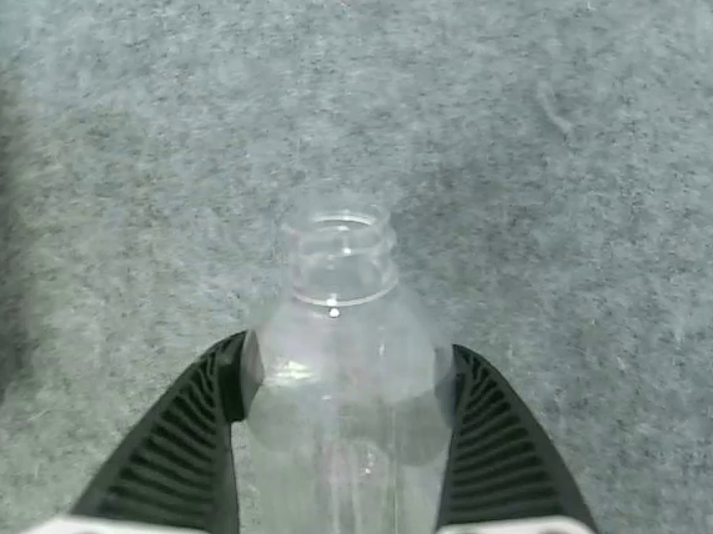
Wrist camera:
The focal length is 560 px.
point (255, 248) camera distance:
9.8 inches
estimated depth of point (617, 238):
9.8 inches
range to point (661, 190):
10.0 inches
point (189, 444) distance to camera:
3.9 inches
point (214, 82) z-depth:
10.5 inches
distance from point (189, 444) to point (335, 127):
7.4 inches
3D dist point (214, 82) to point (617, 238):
7.8 inches
